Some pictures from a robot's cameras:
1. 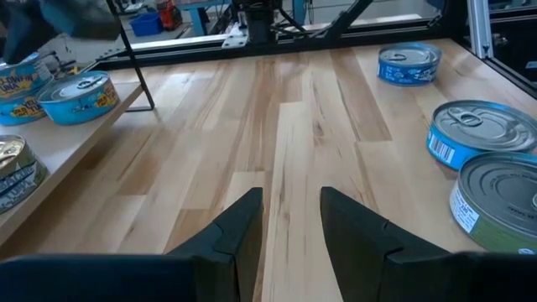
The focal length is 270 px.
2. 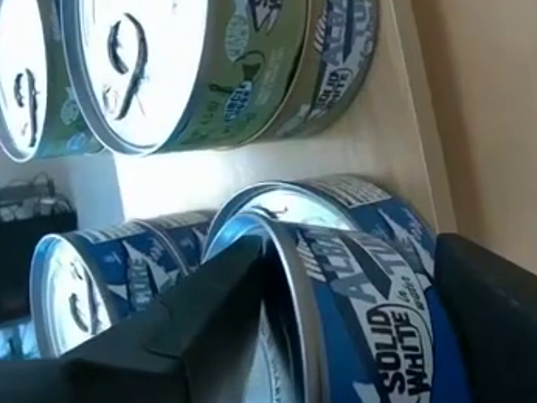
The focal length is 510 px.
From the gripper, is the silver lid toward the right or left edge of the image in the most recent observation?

Left

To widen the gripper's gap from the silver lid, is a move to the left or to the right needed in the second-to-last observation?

Left

